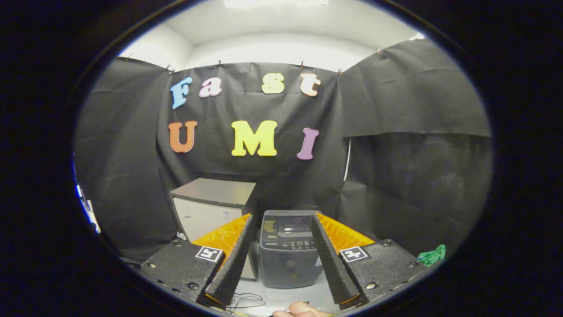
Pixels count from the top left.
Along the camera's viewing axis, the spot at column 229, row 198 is 0.535 meters out.
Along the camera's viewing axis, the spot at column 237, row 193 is 0.624 meters out.
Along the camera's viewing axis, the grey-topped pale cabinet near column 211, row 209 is 0.451 meters out.
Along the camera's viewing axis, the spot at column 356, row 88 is 0.861 meters out.
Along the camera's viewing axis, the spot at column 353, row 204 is 0.951 meters out.
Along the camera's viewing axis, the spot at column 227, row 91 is 0.945 meters out.
